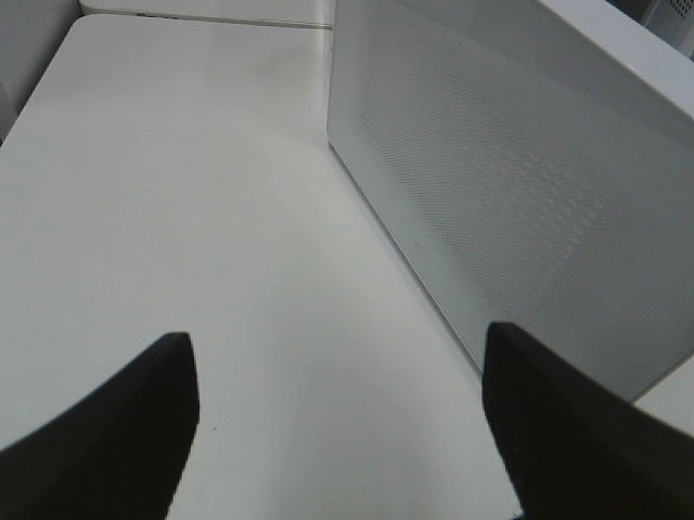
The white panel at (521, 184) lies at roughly 290 mm from the camera.
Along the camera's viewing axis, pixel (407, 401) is 386 mm out.
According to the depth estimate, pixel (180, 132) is 560 mm from the camera.
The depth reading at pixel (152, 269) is 446 mm.
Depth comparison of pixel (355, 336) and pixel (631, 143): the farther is pixel (355, 336).
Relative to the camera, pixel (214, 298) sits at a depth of 431 mm.
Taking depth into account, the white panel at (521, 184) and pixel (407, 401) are 183 mm apart.
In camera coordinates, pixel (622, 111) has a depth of 218 mm.
